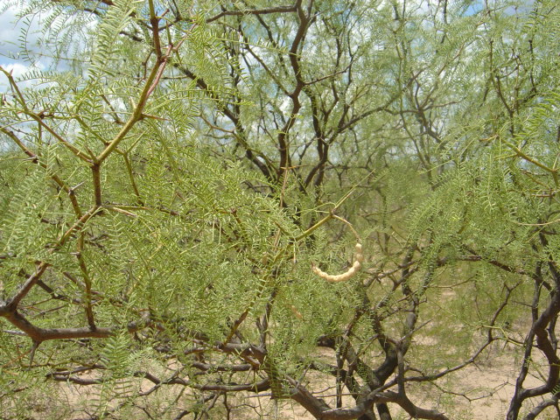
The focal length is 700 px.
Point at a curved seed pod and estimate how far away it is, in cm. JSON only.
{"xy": [345, 274], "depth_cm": 104.8}
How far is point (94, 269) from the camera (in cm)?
120.2
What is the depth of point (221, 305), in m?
1.288
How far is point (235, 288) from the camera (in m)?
1.313
